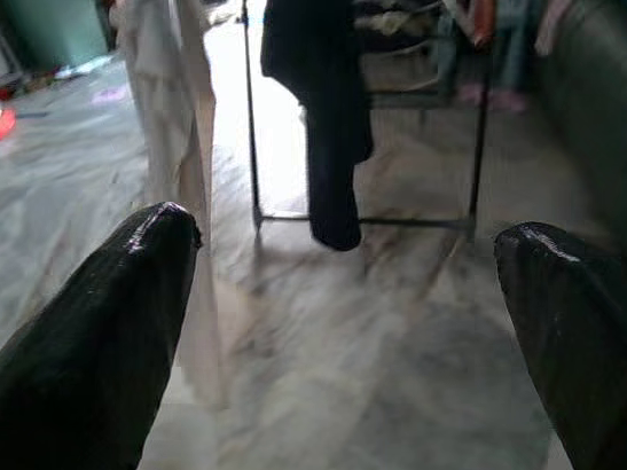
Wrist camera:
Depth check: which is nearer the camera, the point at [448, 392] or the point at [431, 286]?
the point at [448, 392]
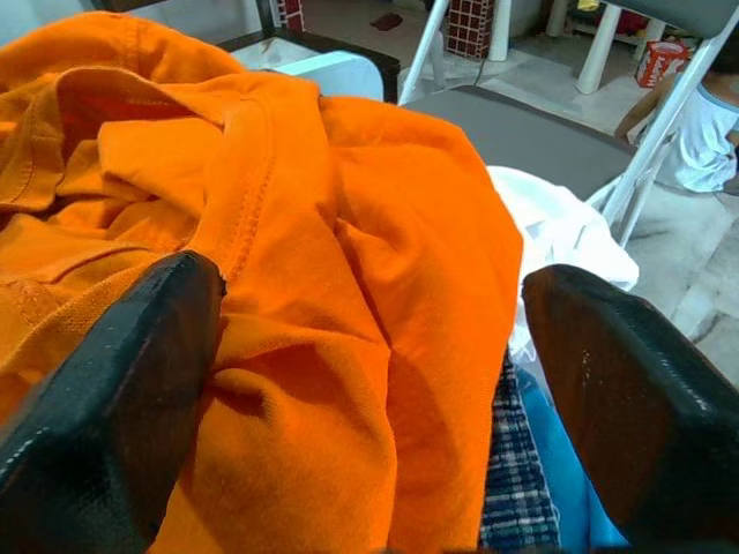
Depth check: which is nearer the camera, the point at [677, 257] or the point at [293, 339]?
the point at [293, 339]
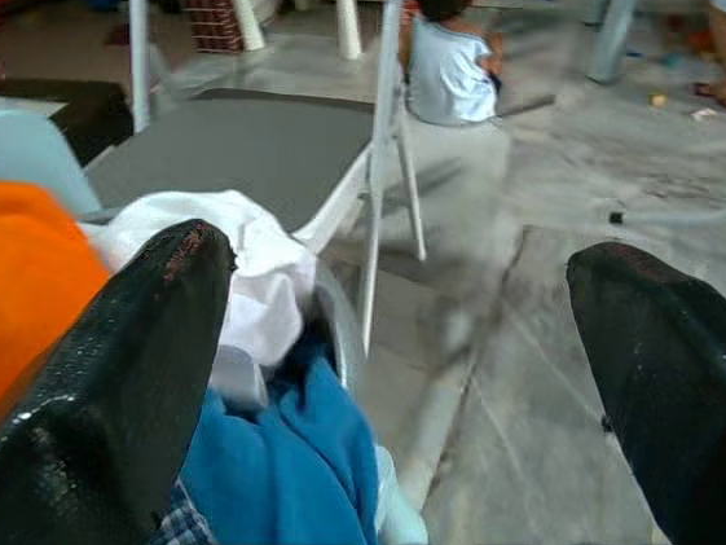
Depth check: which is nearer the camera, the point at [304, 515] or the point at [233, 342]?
the point at [304, 515]
